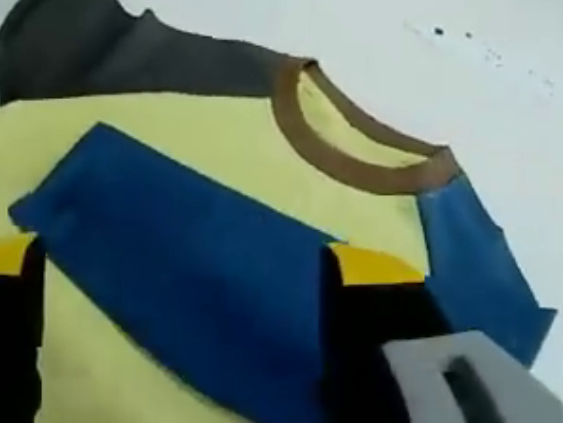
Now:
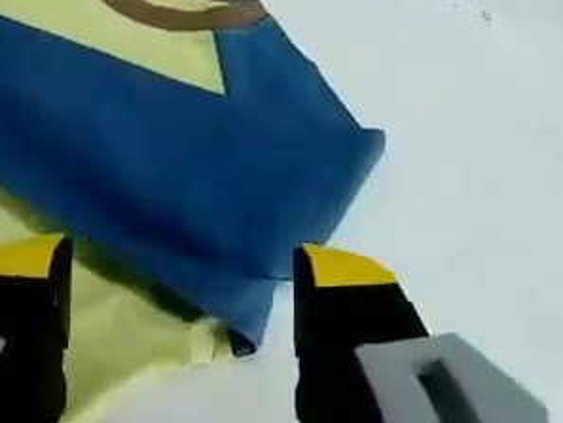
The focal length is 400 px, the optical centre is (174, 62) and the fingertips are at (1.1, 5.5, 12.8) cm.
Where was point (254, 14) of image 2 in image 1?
[448, 168]
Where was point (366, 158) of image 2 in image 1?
[538, 338]
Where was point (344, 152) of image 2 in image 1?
[525, 335]
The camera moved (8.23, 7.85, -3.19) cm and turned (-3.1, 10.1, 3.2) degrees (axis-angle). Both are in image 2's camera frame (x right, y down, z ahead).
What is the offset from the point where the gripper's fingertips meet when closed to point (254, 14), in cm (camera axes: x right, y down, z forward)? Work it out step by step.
Match in image 1: (448, 168)
Lens distortion: too large to triangulate
Depth ≈ 26.3 cm
Right of the camera ≈ 5.4 cm
Down from the camera ≈ -3.3 cm
From the fingertips = (right, down, depth) - fingertips = (5.4, -3.3, 26.3) - (1.1, 5.5, 12.8) = (4.3, -8.8, 13.5) cm
Between the fingers? no
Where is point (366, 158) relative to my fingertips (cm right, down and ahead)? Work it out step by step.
Match in image 1: (538, 338)
Lens distortion: too large to triangulate
Depth ≈ 16.8 cm
Right of the camera ≈ 9.0 cm
Down from the camera ≈ 4.5 cm
From the fingertips = (right, down, depth) - fingertips = (9.0, 4.5, 16.8) - (1.1, 5.5, 12.8) = (7.9, -1.0, 4.0) cm
Between the fingers? no
